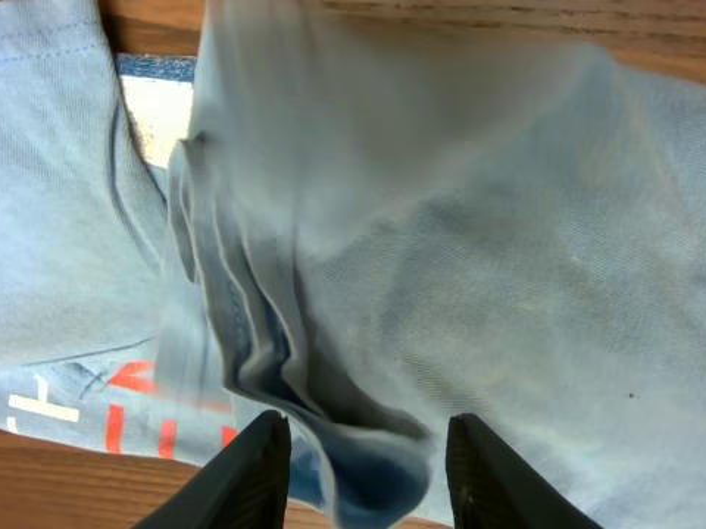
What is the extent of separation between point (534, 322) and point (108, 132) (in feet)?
0.50

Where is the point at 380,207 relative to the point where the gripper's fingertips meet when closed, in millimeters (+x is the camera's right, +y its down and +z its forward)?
(6, -52, 54)

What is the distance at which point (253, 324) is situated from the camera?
0.550ft

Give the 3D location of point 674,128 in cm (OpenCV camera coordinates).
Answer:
(9.0, -3.8, 12.9)

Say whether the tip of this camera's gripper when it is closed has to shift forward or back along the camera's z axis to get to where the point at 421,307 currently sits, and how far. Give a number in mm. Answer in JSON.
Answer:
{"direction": "forward", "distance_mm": 65}

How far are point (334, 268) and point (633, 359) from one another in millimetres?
105

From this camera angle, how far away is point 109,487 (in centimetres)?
23.8

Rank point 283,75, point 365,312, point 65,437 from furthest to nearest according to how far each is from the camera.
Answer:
point 65,437
point 365,312
point 283,75

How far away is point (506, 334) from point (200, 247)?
10.7 cm

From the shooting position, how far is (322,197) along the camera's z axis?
0.15 m

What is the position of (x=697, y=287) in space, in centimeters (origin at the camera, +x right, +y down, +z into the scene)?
(10.9, 0.7, 14.7)

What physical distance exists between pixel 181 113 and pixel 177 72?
0.01 m

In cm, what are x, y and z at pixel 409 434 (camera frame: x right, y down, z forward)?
(2.1, 6.4, 17.8)

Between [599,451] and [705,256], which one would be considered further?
[599,451]

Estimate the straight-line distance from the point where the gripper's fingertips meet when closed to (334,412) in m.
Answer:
0.08

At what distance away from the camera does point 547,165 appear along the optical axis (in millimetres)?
138

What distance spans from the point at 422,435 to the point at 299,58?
0.448 feet

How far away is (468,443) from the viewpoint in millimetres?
78

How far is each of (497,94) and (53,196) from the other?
15.2 centimetres

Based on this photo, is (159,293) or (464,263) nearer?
(464,263)

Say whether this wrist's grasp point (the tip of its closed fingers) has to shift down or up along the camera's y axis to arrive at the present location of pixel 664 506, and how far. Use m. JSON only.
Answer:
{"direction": "down", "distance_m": 0.062}

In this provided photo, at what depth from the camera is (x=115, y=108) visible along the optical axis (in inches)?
5.99

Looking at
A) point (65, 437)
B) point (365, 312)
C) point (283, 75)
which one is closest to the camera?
point (283, 75)

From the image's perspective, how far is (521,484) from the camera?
0.208 ft

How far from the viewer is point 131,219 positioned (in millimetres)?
166

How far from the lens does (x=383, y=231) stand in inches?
5.97
